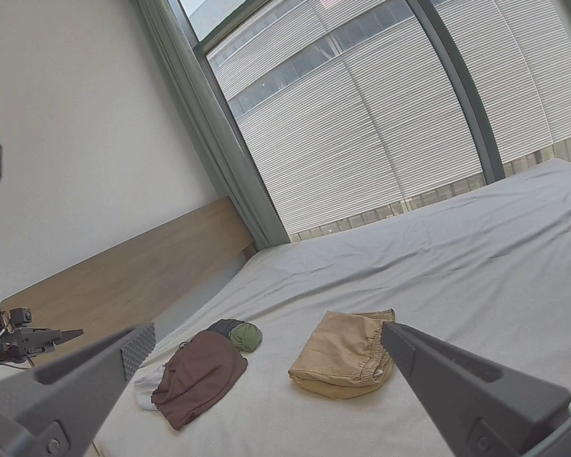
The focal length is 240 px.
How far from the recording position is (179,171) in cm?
153.3

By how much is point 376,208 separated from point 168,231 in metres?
1.257

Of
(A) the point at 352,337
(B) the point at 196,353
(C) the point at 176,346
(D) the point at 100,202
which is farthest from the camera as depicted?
(D) the point at 100,202

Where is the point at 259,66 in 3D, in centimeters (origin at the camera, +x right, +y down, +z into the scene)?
(-16.9, -111.5, 146.3)

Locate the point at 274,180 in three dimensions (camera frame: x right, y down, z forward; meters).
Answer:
(-0.076, -0.340, 1.724)

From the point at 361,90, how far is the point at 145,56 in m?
1.635

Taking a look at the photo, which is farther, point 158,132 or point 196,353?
point 158,132

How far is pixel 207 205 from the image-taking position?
157.3 centimetres

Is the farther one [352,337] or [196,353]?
[196,353]

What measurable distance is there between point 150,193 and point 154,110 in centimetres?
65.0

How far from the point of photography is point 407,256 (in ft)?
2.860

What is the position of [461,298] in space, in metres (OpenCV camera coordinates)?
(0.453, 0.186, 0.549)

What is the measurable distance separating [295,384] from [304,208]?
126.5 cm

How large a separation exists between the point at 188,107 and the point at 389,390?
188.9 cm

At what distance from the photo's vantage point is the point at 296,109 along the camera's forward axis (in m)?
1.482

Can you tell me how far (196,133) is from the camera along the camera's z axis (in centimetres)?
164.8

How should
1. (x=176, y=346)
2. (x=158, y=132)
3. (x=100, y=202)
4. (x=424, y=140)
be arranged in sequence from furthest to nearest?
(x=158, y=132) > (x=424, y=140) > (x=100, y=202) > (x=176, y=346)

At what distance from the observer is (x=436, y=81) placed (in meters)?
1.096

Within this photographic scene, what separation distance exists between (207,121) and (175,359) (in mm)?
1462

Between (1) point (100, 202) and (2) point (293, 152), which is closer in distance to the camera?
(1) point (100, 202)

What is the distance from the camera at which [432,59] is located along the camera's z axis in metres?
1.056

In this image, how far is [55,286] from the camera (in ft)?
2.407

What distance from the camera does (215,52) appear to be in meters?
1.543
